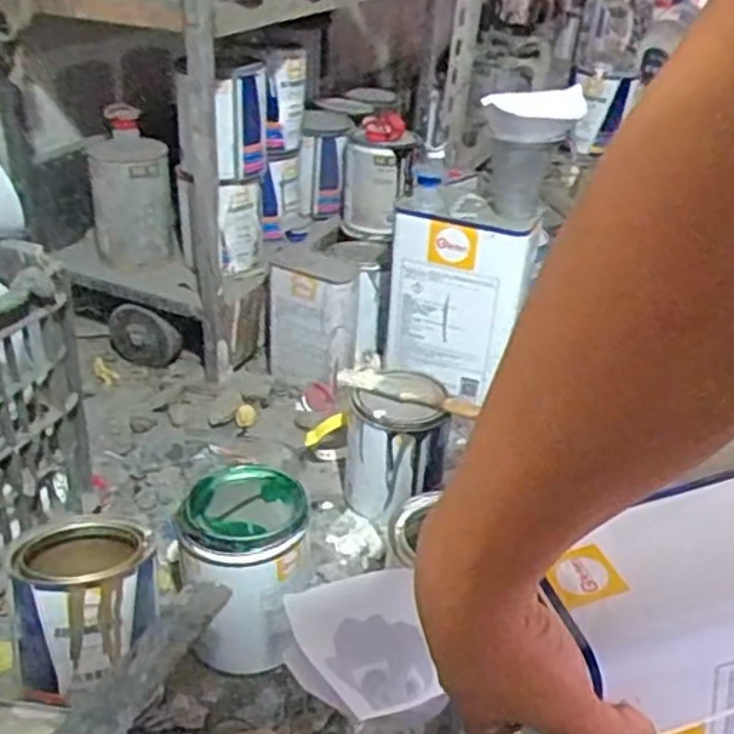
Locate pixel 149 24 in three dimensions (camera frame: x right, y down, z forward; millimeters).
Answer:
(-235, -370, 867)

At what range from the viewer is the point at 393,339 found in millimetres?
1039

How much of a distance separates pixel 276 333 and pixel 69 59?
48.0 cm

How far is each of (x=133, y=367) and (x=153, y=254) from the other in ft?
0.515

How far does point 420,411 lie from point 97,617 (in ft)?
1.217

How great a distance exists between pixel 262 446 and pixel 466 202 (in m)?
0.383

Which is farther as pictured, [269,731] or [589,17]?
[589,17]

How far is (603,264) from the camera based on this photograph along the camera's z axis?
0.796 ft

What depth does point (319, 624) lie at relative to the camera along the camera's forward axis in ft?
1.905

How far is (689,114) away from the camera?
8.63 inches

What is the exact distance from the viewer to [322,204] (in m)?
1.235

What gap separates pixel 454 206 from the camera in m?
0.960

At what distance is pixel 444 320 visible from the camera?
3.270ft

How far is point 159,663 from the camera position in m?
0.481

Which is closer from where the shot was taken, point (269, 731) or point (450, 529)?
point (450, 529)

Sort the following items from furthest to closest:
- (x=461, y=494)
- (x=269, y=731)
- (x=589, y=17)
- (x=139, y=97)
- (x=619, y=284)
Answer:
1. (x=589, y=17)
2. (x=139, y=97)
3. (x=269, y=731)
4. (x=461, y=494)
5. (x=619, y=284)

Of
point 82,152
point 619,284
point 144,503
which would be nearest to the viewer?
point 619,284

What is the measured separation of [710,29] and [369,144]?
95.0 centimetres

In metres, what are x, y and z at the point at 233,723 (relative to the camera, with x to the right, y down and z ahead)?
(-0.104, 0.278, 0.627)

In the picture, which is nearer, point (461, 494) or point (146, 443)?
point (461, 494)

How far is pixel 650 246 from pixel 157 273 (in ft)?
2.822

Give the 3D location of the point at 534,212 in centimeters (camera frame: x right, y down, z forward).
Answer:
(19.8, -18.3, 94.9)

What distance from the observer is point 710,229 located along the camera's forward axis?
223mm
